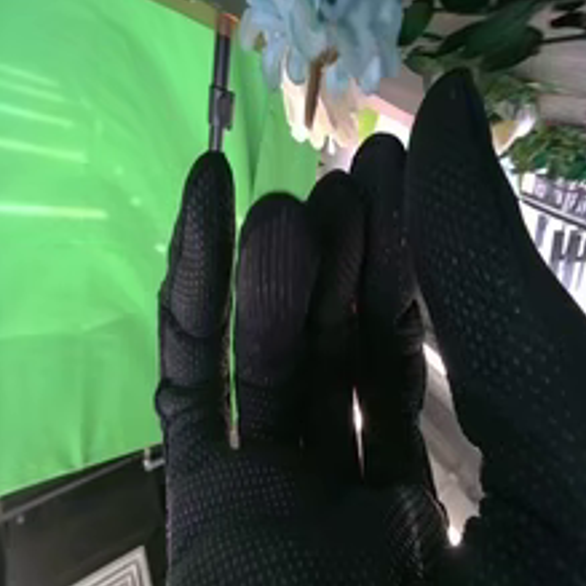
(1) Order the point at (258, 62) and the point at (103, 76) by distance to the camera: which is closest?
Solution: the point at (103, 76)
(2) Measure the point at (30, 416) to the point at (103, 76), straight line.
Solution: 72.6 centimeters
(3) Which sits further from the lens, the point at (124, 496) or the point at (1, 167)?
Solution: the point at (124, 496)
